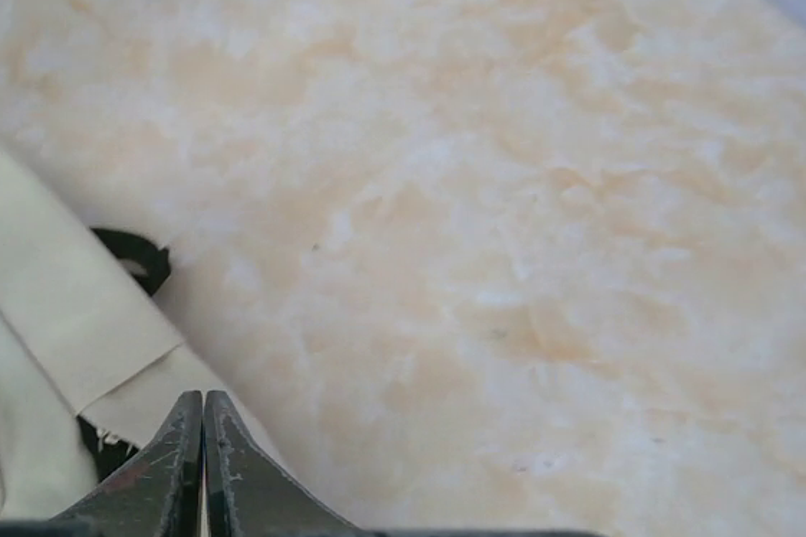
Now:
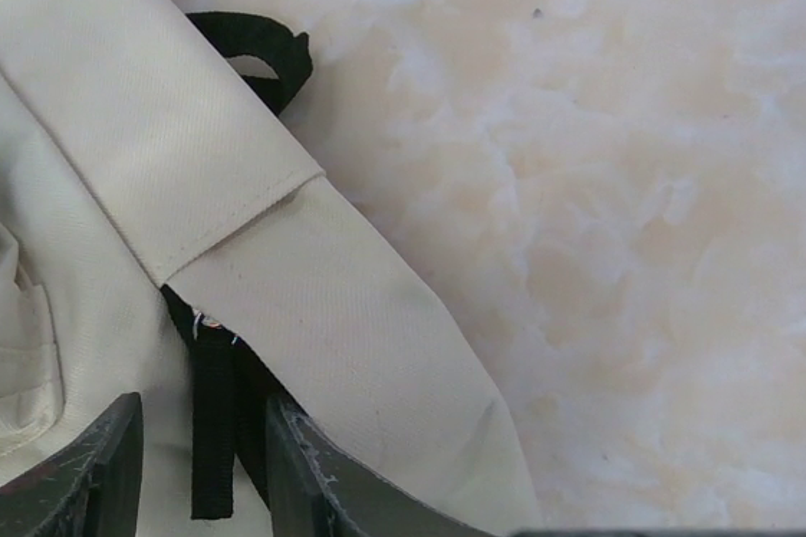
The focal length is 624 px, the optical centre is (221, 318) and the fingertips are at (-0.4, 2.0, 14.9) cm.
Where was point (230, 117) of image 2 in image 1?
[125, 303]
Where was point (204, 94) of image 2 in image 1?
[105, 287]
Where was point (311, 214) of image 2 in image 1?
[177, 369]
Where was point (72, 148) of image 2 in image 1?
[12, 317]
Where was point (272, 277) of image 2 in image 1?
[150, 410]
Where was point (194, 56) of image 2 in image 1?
[97, 262]
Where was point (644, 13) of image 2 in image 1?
[377, 254]
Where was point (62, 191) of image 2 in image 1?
[3, 347]
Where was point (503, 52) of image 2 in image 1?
[295, 269]
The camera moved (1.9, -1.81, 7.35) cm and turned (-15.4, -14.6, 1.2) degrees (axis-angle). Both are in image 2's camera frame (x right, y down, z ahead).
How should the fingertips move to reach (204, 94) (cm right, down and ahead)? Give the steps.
Same point in image 1: (105, 287)
Lens distortion: small
Without the rotation = (105, 287) rotated by (15.4, 14.6, -1.2) degrees = (262, 114)
Parallax in x = 262 - 204 = 58 px
Pixels from centre = 262 - 221 = 41 px
Depth = (focal length × move right - pixels from centre × move ahead) / parallax = (624 × 1.9 - 41 × 7.35) / 58 = (1185.6 - 301.35) / 58 = 884.25 / 58 = 15.2 cm
Right of the camera = (x - centre x) × depth / focal length = (204 - 221) × 15.2 / 624 = -0.4 cm
Down from the camera = (y - centre y) × depth / focal length = (94 - 318) × 15.2 / 624 = -5.5 cm
Offset = (right, down, depth) - fingertips = (-0.4, -5.5, 15.2) - (-0.4, 2.0, 14.9) = (0.0, -7.5, 0.3) cm
Would closing now pinch that exact spot? no
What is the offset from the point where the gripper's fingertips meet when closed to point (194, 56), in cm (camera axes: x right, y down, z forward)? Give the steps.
Same point in image 1: (97, 262)
Lens distortion: small
Without the rotation = (97, 262) rotated by (15.4, 14.6, -1.2) degrees = (253, 87)
Parallax in x = 253 - 194 = 59 px
Pixels from centre = 253 - 221 = 32 px
Depth = (focal length × move right - pixels from centre × move ahead) / parallax = (624 × 1.9 - 32 × 7.35) / 59 = (1185.6 - 235.2) / 59 = 950.4 / 59 = 16.1 cm
Right of the camera = (x - centre x) × depth / focal length = (194 - 221) × 16.1 / 624 = -0.7 cm
Down from the camera = (y - centre y) × depth / focal length = (56 - 318) × 16.1 / 624 = -6.8 cm
Offset = (right, down, depth) - fingertips = (-0.7, -6.8, 16.1) - (-0.4, 2.0, 14.9) = (-0.3, -8.8, 1.2) cm
Would closing now pinch that exact spot? no
